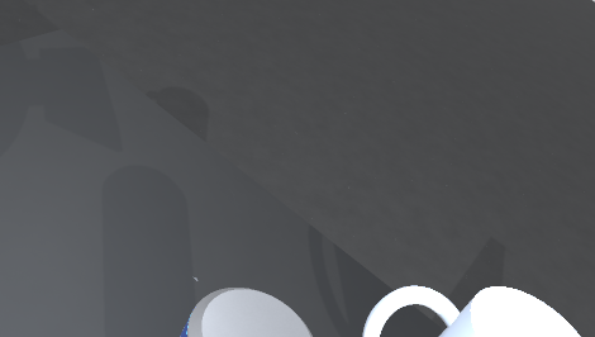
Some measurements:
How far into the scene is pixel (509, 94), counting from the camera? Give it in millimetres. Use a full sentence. The camera is separated from pixel (509, 94) by 2835 mm.
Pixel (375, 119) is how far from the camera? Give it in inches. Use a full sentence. The camera sees pixel (375, 119) at a depth of 89 in.
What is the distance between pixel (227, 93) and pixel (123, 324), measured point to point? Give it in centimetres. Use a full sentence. The segment joining pixel (227, 93) and pixel (123, 324) has a length of 168 cm.
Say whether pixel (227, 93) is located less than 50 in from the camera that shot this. No.
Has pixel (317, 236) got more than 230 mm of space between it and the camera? Yes.
